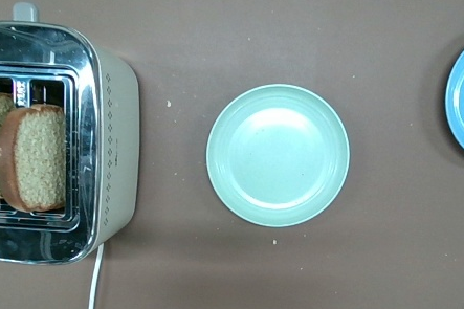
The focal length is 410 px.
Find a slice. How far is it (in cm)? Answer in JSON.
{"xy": [32, 158], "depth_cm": 39.1}
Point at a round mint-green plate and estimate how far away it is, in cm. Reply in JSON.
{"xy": [277, 150], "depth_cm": 58.1}
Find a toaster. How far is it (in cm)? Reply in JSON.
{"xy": [32, 61], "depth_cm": 39.7}
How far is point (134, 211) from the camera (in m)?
0.604
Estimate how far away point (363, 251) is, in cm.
60.9
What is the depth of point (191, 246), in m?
0.612
